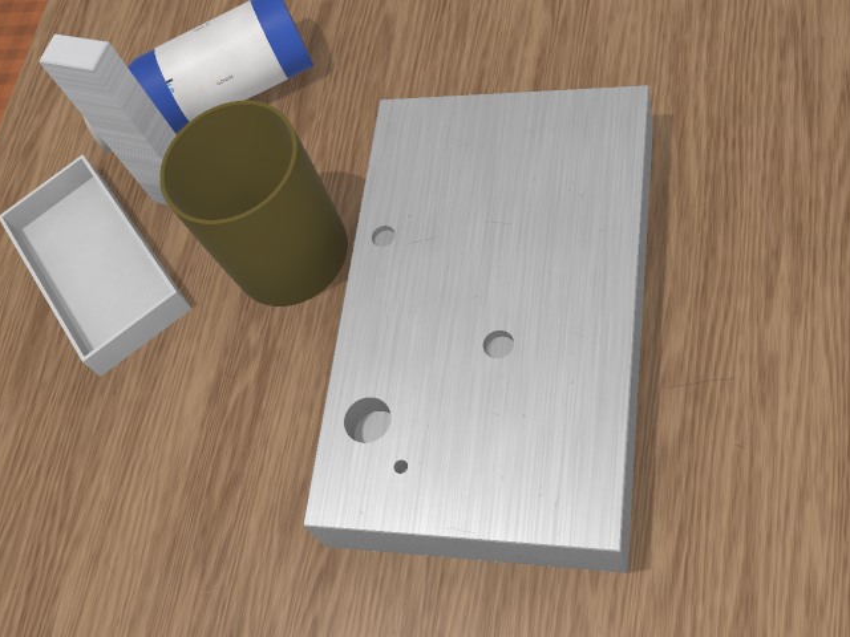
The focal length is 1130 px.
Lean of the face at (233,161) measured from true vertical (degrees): 1 deg
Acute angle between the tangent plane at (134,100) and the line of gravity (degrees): 0 deg
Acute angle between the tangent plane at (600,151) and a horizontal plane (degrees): 0 deg
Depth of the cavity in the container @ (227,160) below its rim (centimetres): 7 cm
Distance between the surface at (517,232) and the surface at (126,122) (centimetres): 18 cm
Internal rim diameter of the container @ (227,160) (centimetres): 6 cm
